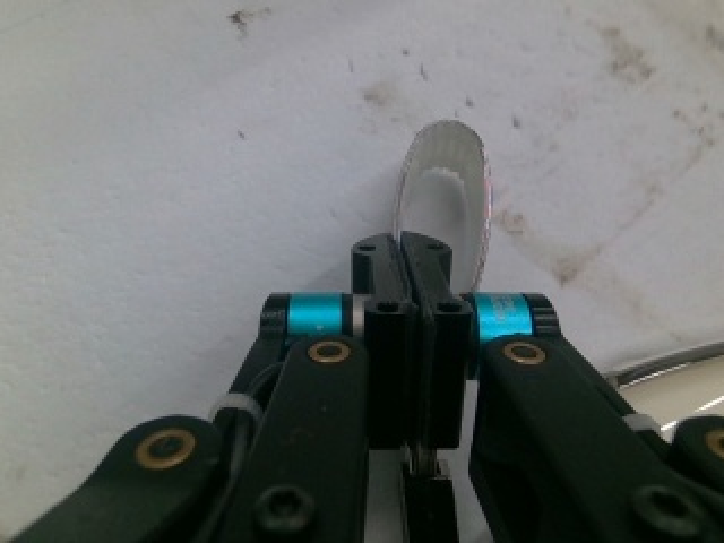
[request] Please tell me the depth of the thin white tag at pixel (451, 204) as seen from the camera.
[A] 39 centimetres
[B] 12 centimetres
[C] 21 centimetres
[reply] [B]
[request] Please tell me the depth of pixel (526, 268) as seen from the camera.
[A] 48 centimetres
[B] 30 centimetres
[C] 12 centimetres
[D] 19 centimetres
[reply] [C]
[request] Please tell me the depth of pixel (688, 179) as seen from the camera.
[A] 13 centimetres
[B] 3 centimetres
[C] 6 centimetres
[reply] [A]
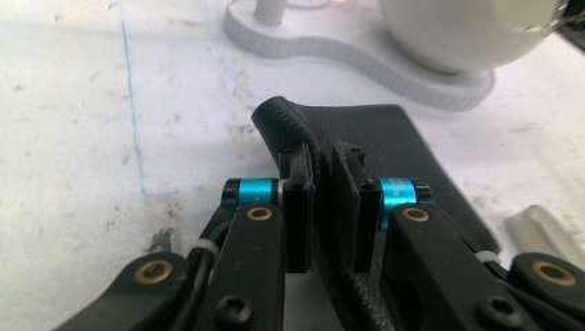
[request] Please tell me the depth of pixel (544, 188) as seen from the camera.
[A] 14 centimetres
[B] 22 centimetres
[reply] [B]
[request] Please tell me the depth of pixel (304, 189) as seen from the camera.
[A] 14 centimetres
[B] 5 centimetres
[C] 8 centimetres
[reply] [C]
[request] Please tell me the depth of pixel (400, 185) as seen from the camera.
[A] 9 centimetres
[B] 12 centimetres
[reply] [A]
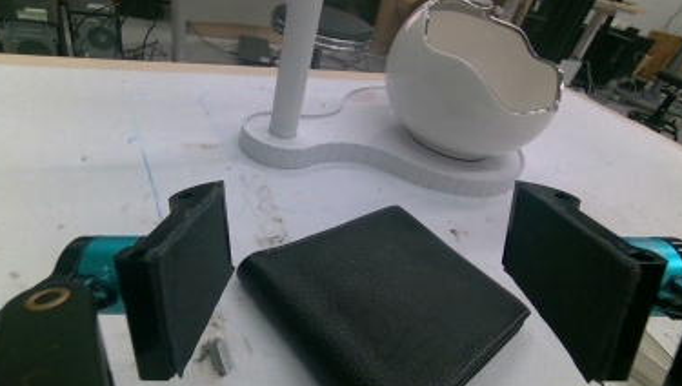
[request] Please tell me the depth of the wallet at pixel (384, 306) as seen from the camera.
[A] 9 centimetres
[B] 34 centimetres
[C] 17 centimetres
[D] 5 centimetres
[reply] [C]
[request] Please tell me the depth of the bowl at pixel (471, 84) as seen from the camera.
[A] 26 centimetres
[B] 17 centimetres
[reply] [A]
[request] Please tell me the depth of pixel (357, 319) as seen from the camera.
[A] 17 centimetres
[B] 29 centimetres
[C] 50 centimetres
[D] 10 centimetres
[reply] [A]
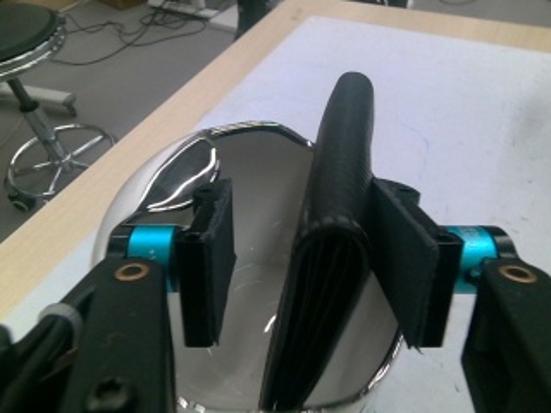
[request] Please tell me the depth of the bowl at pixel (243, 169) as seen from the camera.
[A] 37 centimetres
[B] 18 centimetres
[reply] [B]
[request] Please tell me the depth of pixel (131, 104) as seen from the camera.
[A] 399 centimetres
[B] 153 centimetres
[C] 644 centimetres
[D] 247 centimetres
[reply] [B]
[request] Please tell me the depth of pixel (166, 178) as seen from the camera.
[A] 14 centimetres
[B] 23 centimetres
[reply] [A]
